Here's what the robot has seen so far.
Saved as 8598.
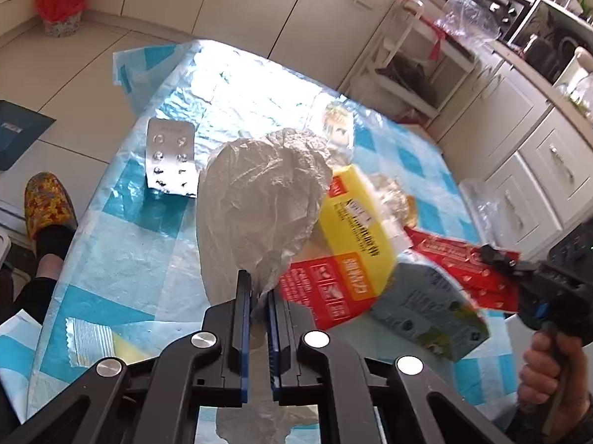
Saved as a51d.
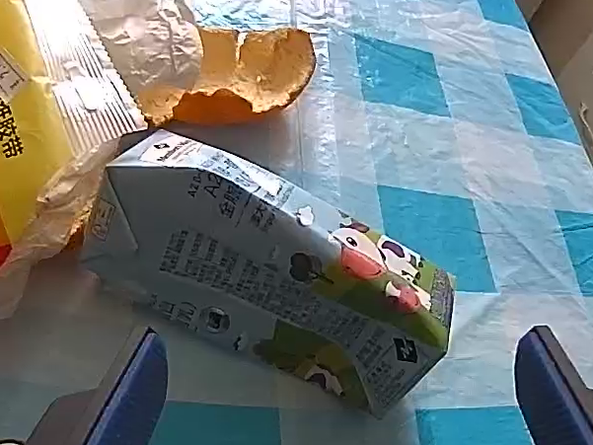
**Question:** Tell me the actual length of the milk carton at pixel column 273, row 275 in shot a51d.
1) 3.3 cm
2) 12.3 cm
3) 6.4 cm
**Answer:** 2) 12.3 cm

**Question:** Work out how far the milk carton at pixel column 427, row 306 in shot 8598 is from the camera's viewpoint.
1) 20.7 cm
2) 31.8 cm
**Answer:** 1) 20.7 cm

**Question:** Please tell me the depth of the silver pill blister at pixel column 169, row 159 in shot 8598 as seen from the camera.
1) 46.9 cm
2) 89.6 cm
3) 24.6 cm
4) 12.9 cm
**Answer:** 3) 24.6 cm

